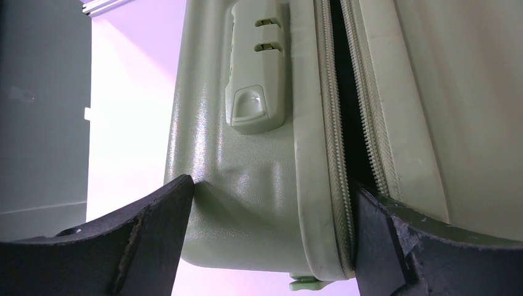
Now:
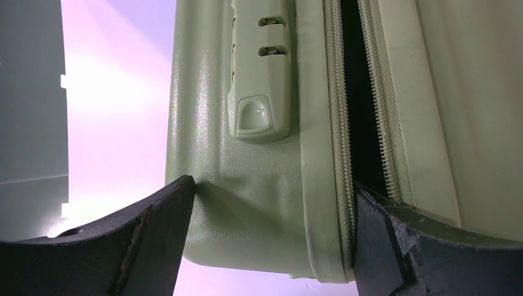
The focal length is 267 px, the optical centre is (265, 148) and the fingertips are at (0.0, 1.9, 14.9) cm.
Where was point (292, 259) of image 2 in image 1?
[289, 254]
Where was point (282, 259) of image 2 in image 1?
[278, 254]
